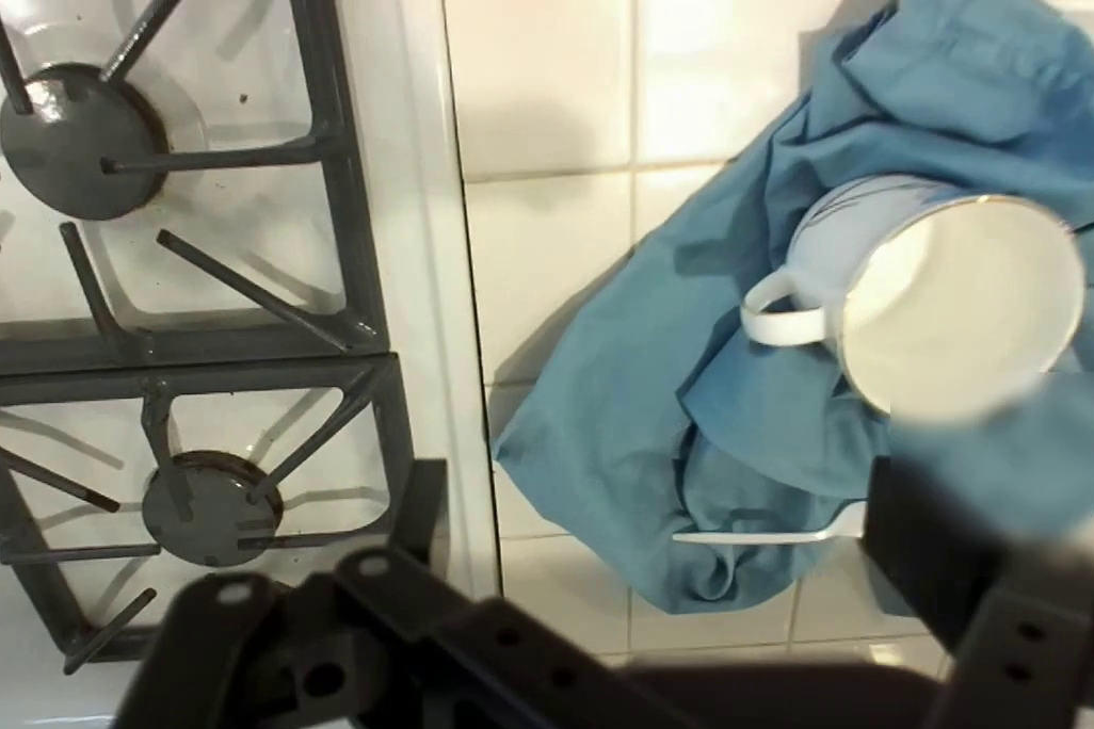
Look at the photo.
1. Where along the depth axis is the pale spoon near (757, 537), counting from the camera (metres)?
0.465
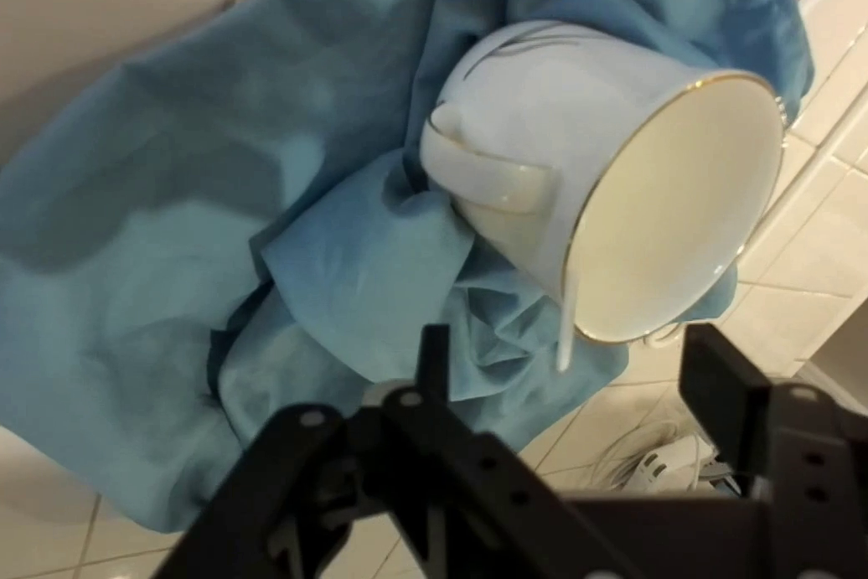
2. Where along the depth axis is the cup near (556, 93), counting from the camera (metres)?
0.175
